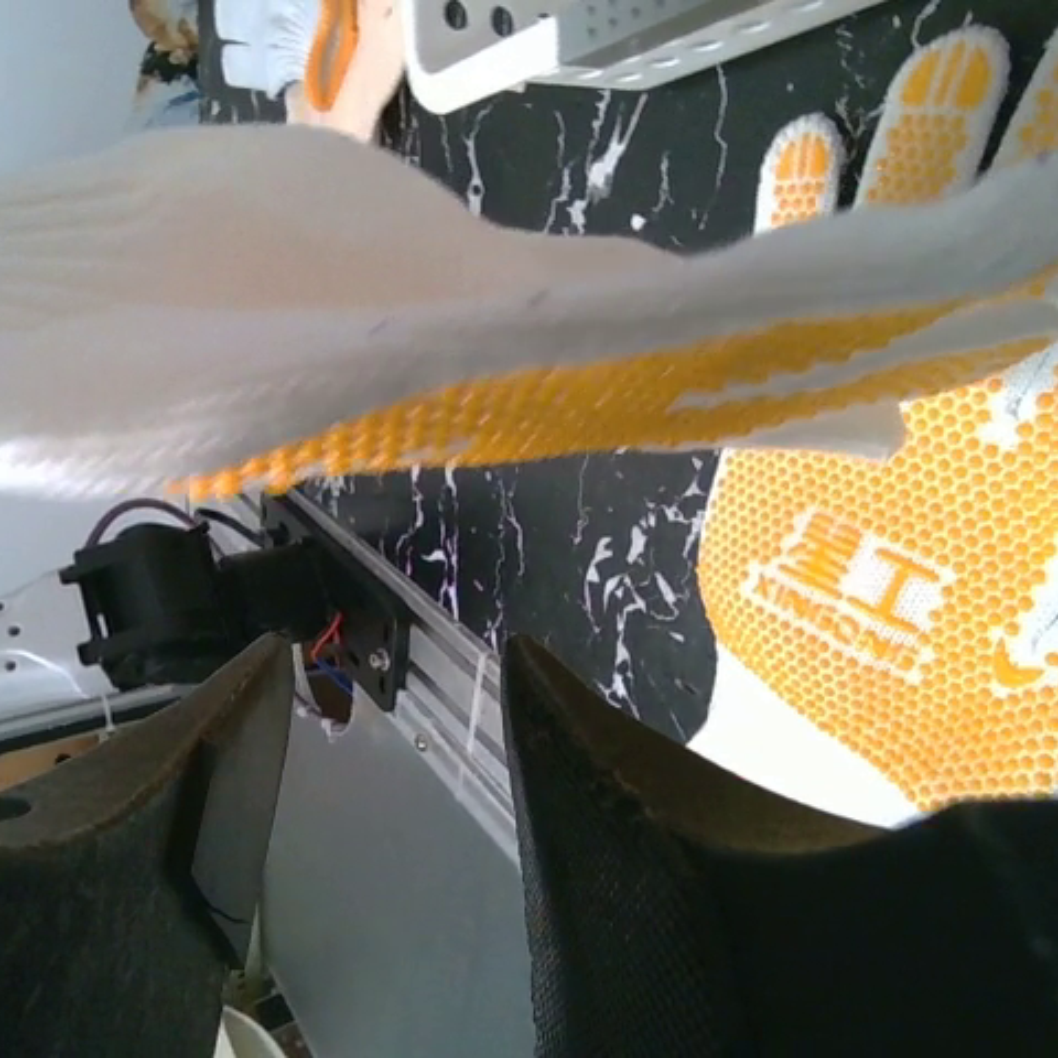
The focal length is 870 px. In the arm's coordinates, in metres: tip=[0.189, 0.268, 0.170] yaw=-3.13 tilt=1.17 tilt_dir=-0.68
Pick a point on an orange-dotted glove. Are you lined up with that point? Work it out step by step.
Orange-dotted glove: at (911, 607)
Going straight down, the gripper lands at: (909, 552)
Error right in the image ≈ 0.003 m
Error up in the image ≈ -0.013 m
Image right, in the arm's axes = (cos(yaw), sin(yaw)) = (cos(-3.13), sin(-3.13)) = (-1.000, -0.012)
Image up, in the arm's axes = (-sin(yaw), cos(yaw)) = (0.012, -1.000)
Move = error right × image right + error up × image up = 0.003 × (-1.000, -0.012) + (-0.013) × (0.012, -1.000) = (-0.003, 0.013) m
New position = tip + move = (0.189, 0.268) + (-0.003, 0.013) = (0.186, 0.281) m
Distance to move = √((-0.003)² + 0.013²) = 0.013 m
Lined up (within 0.02 m)? 0.013 < 0.02, so yes
